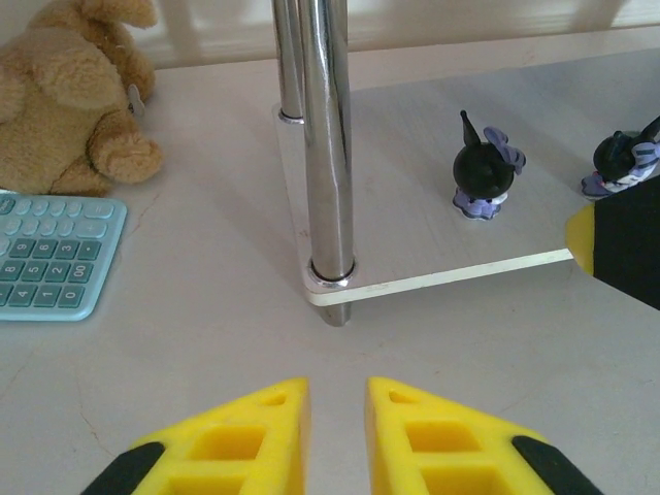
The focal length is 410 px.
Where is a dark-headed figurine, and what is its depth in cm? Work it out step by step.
Pixel: (487, 167)
Endpoints: (456, 205), (498, 130)
Apparent size = √((498 − 456)² + (205 − 130)²) = 86 px
True size ≈ 5.3 cm
Depth = focal length × true size / apparent size = 410 × 5.3 / 86 = 25.3 cm
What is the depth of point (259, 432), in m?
0.07
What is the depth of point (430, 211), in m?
0.28
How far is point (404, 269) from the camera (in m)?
0.25
